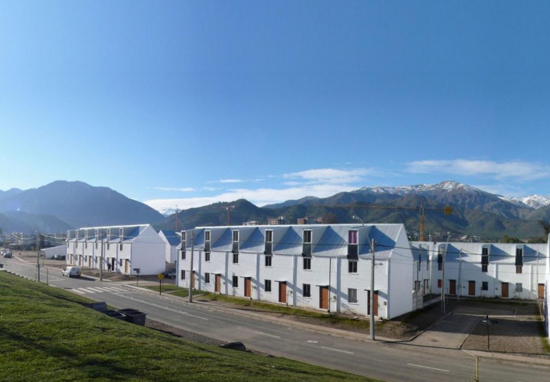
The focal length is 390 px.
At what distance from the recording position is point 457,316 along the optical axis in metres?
42.9

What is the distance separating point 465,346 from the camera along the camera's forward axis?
30110 mm

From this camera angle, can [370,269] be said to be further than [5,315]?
Yes

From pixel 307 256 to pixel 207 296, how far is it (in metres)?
17.3

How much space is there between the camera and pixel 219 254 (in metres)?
55.2

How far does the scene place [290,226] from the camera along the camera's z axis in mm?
49067

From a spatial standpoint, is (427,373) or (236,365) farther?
(427,373)

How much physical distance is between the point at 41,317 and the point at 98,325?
2412 mm

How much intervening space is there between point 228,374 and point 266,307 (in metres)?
32.2

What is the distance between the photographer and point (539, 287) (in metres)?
54.9

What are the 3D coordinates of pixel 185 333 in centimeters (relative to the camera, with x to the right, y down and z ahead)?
(-691, 1105, 2996)

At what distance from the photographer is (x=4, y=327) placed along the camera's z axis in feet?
51.2

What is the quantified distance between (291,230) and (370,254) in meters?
12.2

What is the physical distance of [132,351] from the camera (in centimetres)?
1439

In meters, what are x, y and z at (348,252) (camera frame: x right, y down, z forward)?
(7.77, 6.58, 40.82)

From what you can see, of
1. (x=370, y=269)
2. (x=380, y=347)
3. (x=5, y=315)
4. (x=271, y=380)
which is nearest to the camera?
(x=271, y=380)

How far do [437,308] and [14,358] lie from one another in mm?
45155

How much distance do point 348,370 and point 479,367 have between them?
30.0 feet

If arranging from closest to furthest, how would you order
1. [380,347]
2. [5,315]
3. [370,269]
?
[5,315] < [380,347] < [370,269]

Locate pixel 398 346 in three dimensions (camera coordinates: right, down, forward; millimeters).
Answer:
(9827, 12340, 30331)

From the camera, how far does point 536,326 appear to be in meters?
37.5

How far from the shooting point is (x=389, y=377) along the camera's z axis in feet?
72.2

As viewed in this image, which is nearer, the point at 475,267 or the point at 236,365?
the point at 236,365
